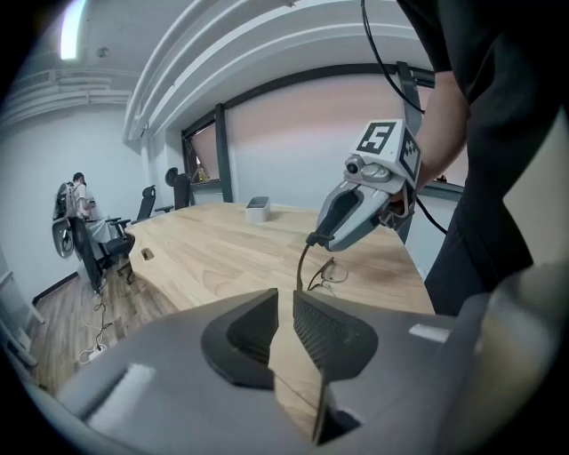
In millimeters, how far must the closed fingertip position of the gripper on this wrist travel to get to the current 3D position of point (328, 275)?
167

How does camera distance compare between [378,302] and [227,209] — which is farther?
[227,209]

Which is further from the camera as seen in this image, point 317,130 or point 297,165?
point 297,165

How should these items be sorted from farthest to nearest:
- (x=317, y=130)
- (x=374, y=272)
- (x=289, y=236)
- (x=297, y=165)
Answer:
(x=297, y=165) > (x=317, y=130) > (x=289, y=236) > (x=374, y=272)

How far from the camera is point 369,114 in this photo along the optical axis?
0.693 m

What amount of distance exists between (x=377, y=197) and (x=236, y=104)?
5.615ft

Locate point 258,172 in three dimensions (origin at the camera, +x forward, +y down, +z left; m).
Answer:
(1.300, -0.536, 0.254)

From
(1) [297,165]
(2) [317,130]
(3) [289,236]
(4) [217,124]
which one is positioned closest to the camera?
(3) [289,236]

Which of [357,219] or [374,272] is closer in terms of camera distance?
[357,219]

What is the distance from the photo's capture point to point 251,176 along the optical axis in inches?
53.34

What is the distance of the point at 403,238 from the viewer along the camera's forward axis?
0.765 m

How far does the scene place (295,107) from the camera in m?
0.905

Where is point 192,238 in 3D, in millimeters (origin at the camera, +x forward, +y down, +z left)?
(429, 48, 327)

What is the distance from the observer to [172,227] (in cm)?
56.1

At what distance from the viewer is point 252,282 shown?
24.0 centimetres

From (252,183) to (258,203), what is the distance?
84.0cm

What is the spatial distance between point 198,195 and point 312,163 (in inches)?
72.95

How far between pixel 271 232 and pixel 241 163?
1.221m

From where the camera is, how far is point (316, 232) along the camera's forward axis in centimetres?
19.7

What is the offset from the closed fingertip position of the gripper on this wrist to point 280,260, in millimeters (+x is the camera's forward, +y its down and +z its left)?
(193, 29, 14)

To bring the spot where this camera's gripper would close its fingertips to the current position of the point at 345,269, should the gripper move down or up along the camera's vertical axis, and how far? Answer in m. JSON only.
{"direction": "down", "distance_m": 0.040}

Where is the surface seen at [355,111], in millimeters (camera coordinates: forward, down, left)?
(732, -834, -526)

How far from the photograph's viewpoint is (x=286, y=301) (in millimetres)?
198

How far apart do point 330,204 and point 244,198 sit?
142.7cm

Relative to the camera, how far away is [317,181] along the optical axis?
1.060m

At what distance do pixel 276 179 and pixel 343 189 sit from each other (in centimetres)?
110.9

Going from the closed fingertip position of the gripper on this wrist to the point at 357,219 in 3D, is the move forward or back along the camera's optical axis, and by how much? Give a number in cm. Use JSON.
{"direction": "forward", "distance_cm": 4.6}
